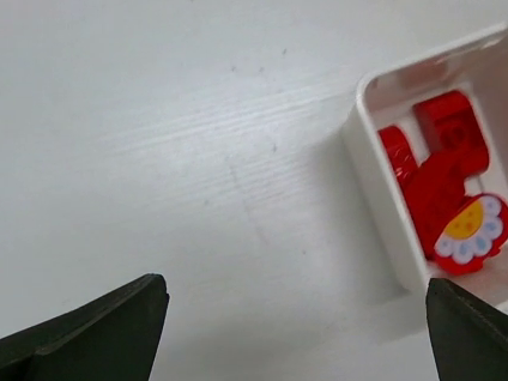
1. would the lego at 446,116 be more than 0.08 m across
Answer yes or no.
no
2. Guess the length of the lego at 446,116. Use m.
0.057
